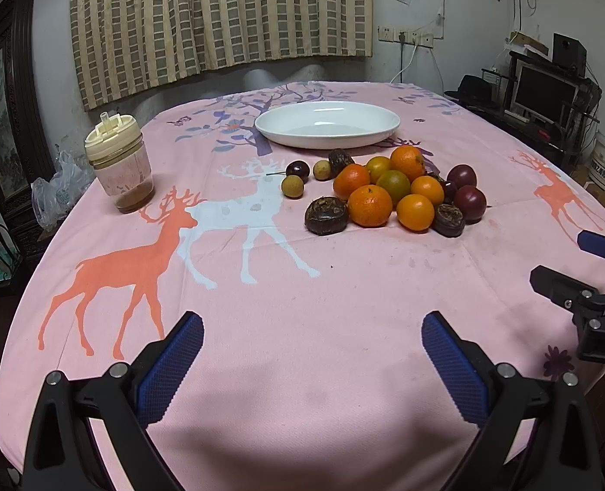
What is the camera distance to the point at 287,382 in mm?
152

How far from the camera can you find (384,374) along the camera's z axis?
0.487ft

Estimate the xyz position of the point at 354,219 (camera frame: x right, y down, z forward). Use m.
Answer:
(0.050, -0.025, 0.252)

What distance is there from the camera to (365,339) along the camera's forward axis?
16.9 centimetres

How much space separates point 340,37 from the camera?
2.942 ft

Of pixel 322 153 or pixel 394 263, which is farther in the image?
pixel 322 153

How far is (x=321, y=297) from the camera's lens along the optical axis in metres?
0.199

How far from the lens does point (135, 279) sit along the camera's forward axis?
8.72 inches

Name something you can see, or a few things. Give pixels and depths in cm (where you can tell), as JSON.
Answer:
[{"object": "lidded jar", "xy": [119, 163], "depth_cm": 26.2}, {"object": "empty white oval plate", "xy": [272, 127]}, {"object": "monitor", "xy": [541, 94]}, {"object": "plastic bag", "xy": [57, 193]}]

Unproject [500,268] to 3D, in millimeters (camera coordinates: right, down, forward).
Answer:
(183, 22, 197)

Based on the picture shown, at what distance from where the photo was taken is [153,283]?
21.8cm

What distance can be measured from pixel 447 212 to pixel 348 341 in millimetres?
163

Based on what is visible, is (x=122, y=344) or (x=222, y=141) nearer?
(x=122, y=344)

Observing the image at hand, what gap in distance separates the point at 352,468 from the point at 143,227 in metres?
0.315

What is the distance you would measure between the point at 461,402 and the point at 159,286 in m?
0.236

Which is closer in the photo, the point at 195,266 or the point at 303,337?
the point at 303,337

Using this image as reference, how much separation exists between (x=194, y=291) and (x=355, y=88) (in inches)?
31.70

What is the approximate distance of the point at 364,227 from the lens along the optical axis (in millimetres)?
255
